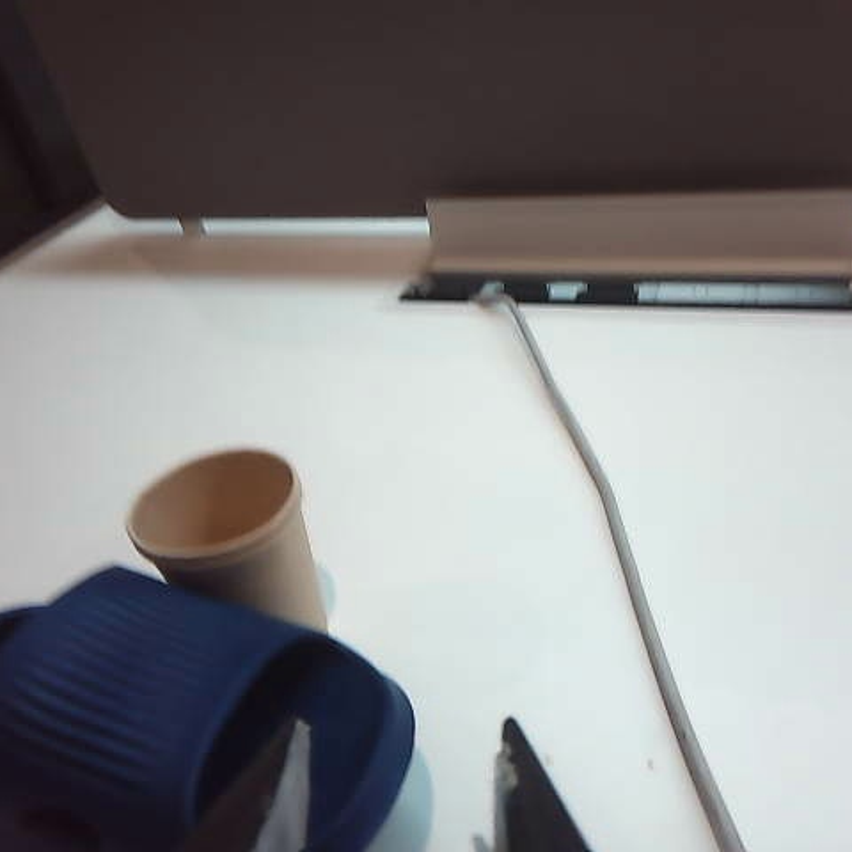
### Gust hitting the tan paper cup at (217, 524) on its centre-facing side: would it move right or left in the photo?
left

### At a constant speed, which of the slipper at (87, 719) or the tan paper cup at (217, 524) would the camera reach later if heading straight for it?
the tan paper cup

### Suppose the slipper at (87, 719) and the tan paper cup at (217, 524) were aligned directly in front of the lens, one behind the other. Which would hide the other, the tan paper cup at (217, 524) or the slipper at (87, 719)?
the slipper

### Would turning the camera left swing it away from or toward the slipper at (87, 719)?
toward

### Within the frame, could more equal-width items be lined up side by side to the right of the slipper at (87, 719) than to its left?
yes

